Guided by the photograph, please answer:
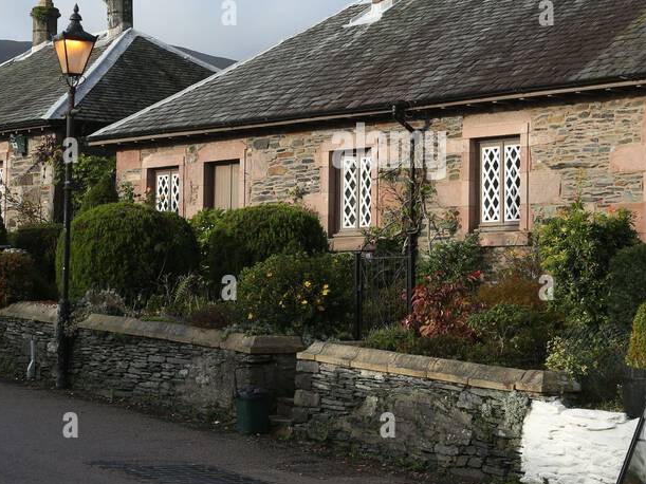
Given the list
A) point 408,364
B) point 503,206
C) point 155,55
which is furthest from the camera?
point 155,55

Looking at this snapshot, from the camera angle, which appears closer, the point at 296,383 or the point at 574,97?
the point at 296,383

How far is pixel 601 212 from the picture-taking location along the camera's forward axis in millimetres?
17070

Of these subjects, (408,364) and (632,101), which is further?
(632,101)

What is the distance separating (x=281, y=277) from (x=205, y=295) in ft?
9.24

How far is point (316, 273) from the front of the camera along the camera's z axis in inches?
616

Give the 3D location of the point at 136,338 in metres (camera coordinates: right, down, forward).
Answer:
(-2.25, 1.17, 16.19)

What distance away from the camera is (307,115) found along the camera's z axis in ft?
68.9

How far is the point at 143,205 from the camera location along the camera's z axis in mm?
19178

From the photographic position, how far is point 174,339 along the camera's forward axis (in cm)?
1563

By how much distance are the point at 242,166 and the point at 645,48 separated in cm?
777

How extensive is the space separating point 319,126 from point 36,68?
14.6 m

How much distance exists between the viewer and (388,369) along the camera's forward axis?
1292cm

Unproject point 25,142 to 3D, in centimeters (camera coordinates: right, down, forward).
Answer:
(-629, -213, 2830)

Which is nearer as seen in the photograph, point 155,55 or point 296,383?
point 296,383

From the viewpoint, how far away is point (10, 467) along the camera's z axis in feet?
37.7

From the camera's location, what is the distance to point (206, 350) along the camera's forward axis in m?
15.2

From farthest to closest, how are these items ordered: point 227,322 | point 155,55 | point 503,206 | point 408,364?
point 155,55, point 503,206, point 227,322, point 408,364

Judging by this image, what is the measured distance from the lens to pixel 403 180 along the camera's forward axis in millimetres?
20022

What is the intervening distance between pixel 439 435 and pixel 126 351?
208 inches

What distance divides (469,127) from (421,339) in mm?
6315

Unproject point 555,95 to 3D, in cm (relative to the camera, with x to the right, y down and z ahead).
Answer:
(322, -203, 1807)

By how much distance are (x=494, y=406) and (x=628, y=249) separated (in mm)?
1848
